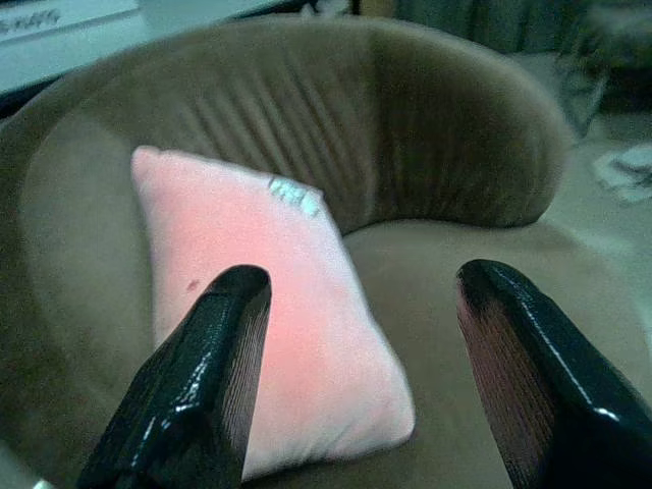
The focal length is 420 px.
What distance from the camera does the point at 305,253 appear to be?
477 mm

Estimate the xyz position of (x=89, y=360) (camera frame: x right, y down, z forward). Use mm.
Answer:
(-204, 100, 362)

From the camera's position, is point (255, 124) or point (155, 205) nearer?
point (155, 205)

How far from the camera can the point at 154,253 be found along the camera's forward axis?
44.7cm

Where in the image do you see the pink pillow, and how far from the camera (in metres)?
[306,323], 0.404 metres

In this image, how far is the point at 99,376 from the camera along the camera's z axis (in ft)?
1.181

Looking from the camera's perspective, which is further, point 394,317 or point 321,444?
point 394,317

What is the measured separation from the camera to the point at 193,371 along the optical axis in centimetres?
6.2

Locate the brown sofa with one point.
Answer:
[458, 131]

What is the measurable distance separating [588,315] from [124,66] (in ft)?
2.299

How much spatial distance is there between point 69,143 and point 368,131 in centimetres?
44.0

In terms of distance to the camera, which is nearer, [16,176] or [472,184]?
[16,176]

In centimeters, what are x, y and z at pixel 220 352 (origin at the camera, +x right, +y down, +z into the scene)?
(-1.7, 1.7, 6.6)

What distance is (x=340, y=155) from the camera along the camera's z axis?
704 millimetres

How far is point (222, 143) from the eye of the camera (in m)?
0.601

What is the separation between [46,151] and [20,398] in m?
0.262

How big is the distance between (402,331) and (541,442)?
49.5cm

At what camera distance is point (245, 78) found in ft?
2.059

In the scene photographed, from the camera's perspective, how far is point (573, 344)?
6.6 centimetres
